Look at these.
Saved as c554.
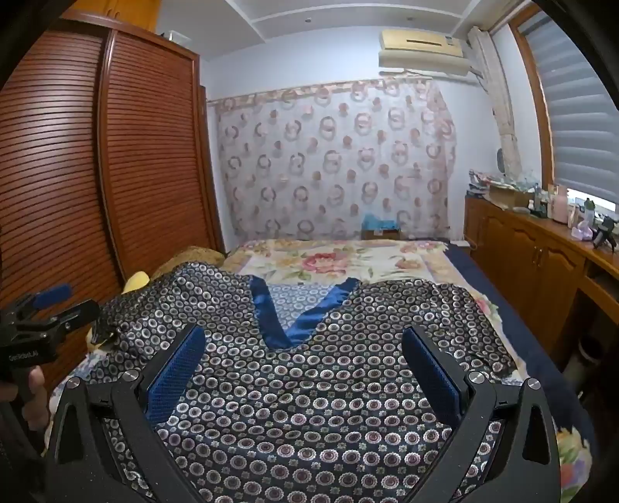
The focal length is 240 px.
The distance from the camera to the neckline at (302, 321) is 1.2 ft.
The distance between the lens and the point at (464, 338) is 0.9 ft.
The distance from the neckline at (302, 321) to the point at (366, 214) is 6.3 ft.
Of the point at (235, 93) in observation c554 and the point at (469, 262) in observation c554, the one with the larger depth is the point at (235, 93) in observation c554.
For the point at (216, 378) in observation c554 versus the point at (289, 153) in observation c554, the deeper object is the point at (289, 153) in observation c554.
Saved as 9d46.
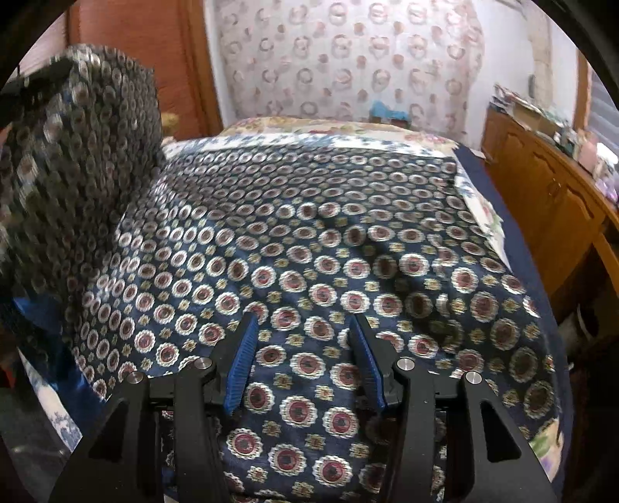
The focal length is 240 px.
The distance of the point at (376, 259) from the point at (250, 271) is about 0.3 ft.
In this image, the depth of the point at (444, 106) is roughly 4.6 ft.
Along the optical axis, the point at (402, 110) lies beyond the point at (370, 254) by 4.7 ft.
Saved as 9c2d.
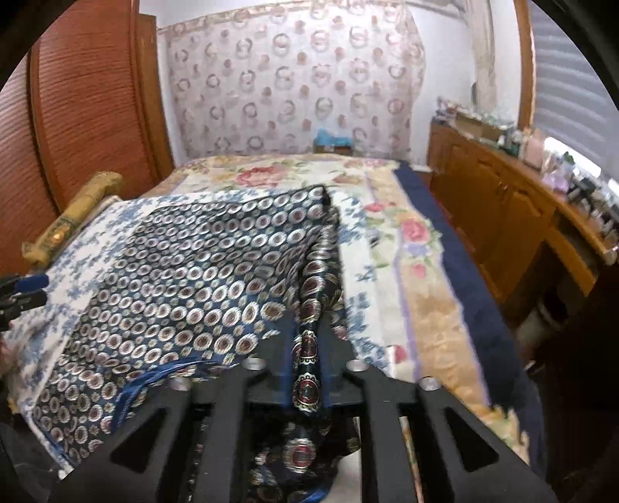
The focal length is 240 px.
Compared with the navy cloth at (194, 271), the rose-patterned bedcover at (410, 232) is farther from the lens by 1.7 ft.
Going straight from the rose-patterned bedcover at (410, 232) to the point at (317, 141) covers 4.8 ft.
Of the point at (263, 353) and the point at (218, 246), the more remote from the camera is the point at (218, 246).
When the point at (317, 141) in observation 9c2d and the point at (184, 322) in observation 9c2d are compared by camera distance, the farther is the point at (317, 141) in observation 9c2d.
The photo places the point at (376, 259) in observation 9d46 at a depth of 0.5 ft.
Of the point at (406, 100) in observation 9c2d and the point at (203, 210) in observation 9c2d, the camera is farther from the point at (406, 100) in observation 9c2d.
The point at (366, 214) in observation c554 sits 7.0 ft from the camera.
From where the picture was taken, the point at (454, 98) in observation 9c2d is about 4.8 ft away.
